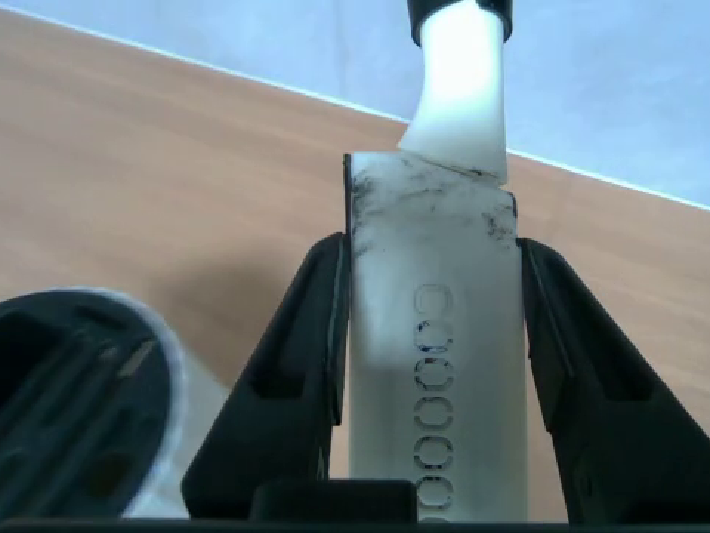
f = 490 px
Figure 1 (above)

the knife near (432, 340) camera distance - 4.5 inches.
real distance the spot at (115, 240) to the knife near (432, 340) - 21.2 inches.
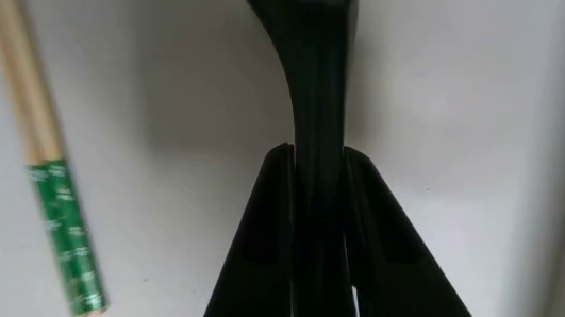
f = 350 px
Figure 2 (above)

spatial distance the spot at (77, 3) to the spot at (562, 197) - 9.5 inches.
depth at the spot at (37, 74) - 5.8 inches.
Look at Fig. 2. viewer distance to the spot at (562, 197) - 6.8 inches.
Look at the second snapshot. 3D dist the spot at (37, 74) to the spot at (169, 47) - 2.2 inches.
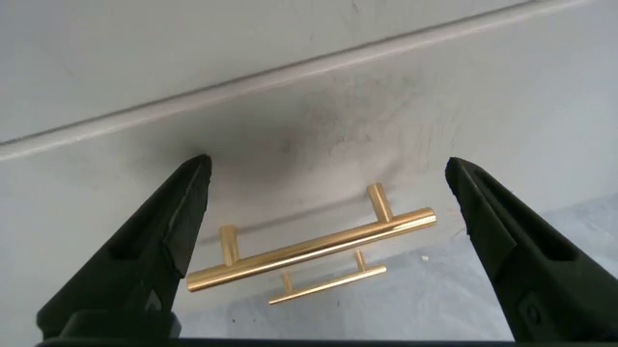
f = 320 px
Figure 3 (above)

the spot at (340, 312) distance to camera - 23.0 inches.
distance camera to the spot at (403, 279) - 23.3 inches.
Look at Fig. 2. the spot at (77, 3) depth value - 5.7 inches.
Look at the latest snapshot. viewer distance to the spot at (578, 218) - 23.4 inches.
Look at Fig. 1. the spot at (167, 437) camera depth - 8.7 inches.
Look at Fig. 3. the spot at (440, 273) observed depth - 23.0 inches.
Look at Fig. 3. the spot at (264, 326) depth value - 23.4 inches.
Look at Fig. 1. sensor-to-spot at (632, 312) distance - 18.4 inches.
